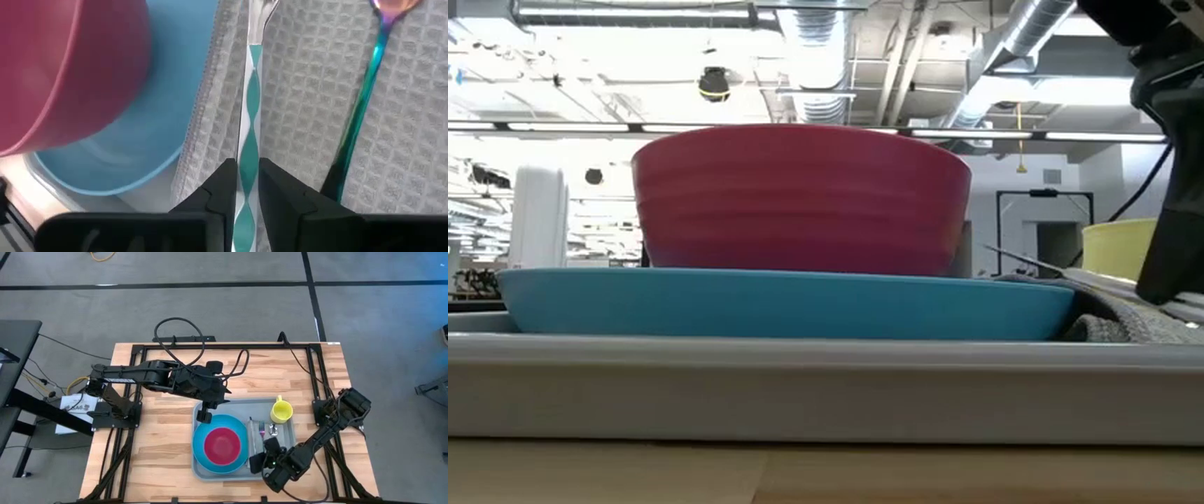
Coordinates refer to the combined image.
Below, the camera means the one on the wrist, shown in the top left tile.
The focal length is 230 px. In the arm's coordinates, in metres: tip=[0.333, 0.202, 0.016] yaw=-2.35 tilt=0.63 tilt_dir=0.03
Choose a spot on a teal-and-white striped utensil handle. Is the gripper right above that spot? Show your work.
Teal-and-white striped utensil handle: pixel (249, 105)
Going straight down, the gripper lands at: (246, 166)
Error right in the picture ≈ 0.004 m
Error up in the picture ≈ 0.029 m
Picture right, in the arm's axes = (cos(yaw), sin(yaw)) = (cos(-2.35), sin(-2.35)) = (-0.703, -0.711)
Picture up, in the arm's axes = (-sin(yaw), cos(yaw)) = (0.711, -0.703)
Move = error right × picture right + error up × picture up = 0.004 × (-0.703, -0.711) + 0.029 × (0.711, -0.703) = (0.018, -0.023) m
Goal = tip + move = (0.333, 0.202) + (0.018, -0.023) = (0.351, 0.179) m
Length of the move = √(0.018² + (-0.023)²) = 0.029 m
Lined up (within 0.02 m)? 0.029 ≥ 0.02, so no
